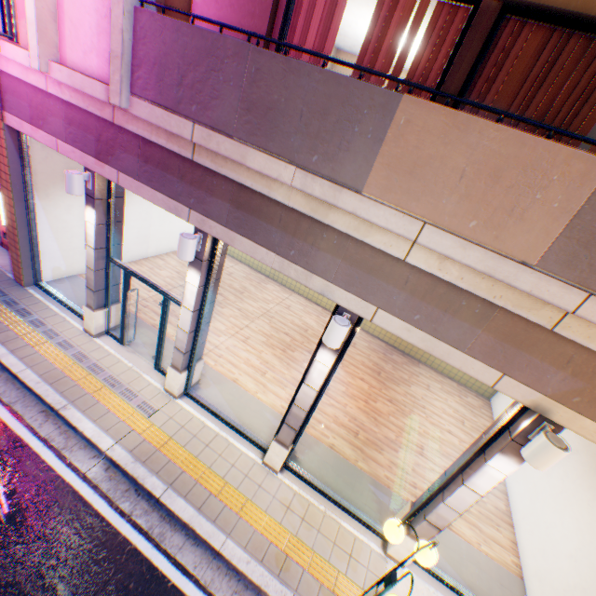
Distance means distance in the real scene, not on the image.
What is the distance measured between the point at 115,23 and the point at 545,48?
5.72 meters

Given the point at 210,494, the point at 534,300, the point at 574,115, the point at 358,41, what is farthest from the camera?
the point at 358,41

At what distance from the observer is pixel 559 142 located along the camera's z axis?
3.99 meters

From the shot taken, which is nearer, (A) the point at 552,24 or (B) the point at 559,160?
(B) the point at 559,160

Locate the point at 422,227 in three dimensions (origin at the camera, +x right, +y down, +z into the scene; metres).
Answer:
(1.45, -0.82, 3.47)

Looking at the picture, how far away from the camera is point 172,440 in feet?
20.5

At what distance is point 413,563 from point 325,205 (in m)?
6.90

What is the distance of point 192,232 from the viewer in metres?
13.5

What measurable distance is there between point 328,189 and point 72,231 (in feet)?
28.7

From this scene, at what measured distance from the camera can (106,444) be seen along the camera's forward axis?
577 centimetres

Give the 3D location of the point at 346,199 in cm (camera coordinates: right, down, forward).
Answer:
(61, -123, 373)

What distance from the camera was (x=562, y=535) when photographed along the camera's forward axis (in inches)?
232

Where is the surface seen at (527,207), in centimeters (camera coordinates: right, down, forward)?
(231, -91, 300)

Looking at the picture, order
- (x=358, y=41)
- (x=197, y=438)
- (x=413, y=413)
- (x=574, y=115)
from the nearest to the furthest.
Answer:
(x=574, y=115), (x=197, y=438), (x=358, y=41), (x=413, y=413)

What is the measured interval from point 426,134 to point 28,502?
309 inches

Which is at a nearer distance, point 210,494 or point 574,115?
point 574,115

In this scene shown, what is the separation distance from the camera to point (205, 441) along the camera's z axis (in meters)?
6.45

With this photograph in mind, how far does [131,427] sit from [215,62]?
6.64 m

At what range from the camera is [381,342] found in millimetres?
12414

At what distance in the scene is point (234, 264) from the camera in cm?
1391

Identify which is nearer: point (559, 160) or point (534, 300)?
point (559, 160)

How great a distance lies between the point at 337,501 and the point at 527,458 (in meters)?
3.97

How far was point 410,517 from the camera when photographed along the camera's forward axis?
5.48 metres
